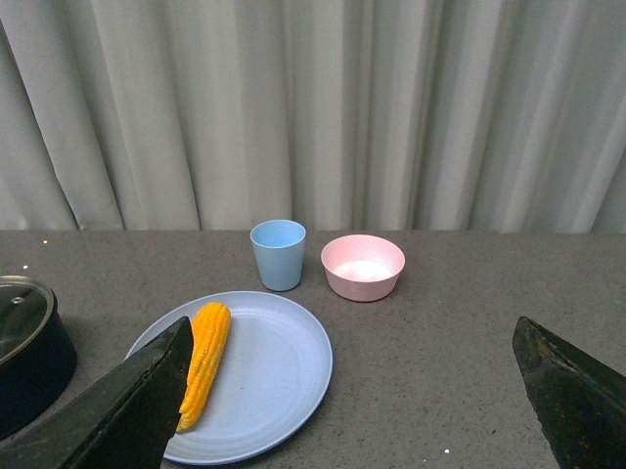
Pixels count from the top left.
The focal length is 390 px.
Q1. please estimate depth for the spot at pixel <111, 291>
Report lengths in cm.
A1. 56.4 cm.

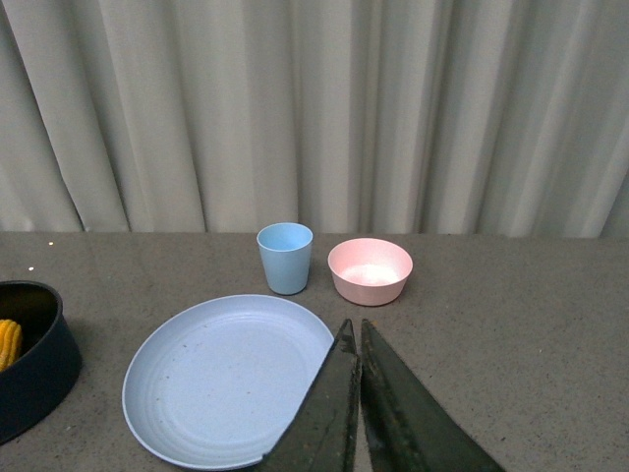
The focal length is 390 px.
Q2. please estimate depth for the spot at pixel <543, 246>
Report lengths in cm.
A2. 67.2 cm.

